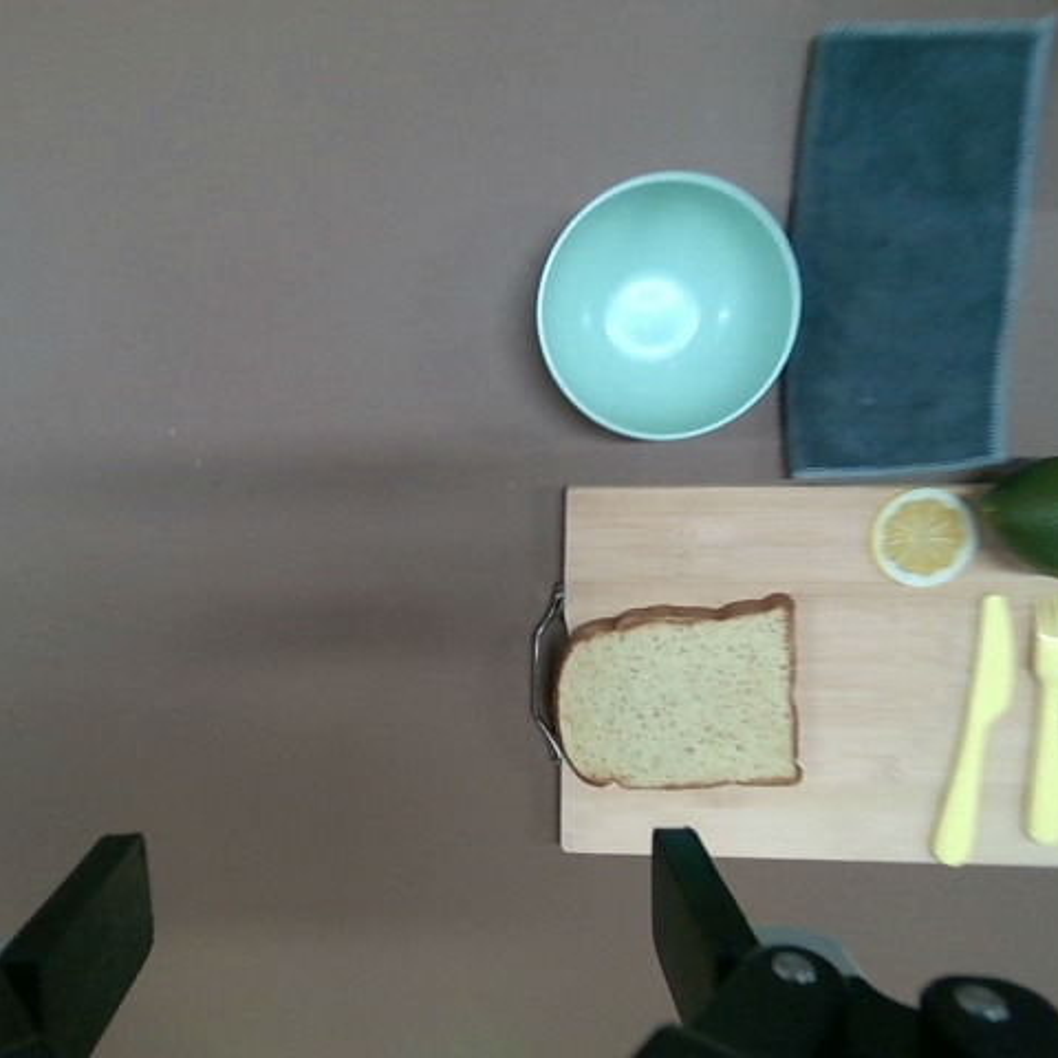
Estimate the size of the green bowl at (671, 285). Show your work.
Real span ≈ 13.5 cm
Edges: (667, 173), (667, 439)
Span in pixels = 439 - 173 = 266 px
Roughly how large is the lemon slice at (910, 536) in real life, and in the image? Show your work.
Real span ≈ 5.8 cm
Edges: (871, 536), (975, 536)
Span in pixels = 975 - 871 = 104 px
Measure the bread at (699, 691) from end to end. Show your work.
Real span ≈ 13.9 cm
Edges: (556, 698), (793, 688)
Span in pixels = sqrt((793 - 556)^2 + (698 - 688)^2) = 237 px
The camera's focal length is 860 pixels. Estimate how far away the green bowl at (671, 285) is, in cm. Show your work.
Distance = focal length * real span / span in pixels = 860 * 13.5 / 266 = 43.6 cm
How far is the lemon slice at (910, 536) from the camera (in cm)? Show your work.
Distance = focal length * real span / span in pixels = 860 * 5.8 / 104 = 48.0 cm
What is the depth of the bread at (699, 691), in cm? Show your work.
Distance = focal length * real span / span in pixels = 860 * 13.9 / 237 = 50.4 cm
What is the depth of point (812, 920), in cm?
54.7
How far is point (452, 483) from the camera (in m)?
0.514
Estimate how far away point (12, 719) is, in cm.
56.3
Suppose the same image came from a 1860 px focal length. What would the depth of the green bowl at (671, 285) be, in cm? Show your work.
Distance = focal length * real span / span in pixels = 1860 * 13.5 / 266 = 94.4 cm
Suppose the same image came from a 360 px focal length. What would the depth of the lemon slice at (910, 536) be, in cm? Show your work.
Distance = focal length * real span / span in pixels = 360 * 5.8 / 104 = 20.1 cm
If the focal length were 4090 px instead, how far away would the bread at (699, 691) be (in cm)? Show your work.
Distance = focal length * real span / span in pixels = 4090 * 13.9 / 237 = 239.9 cm
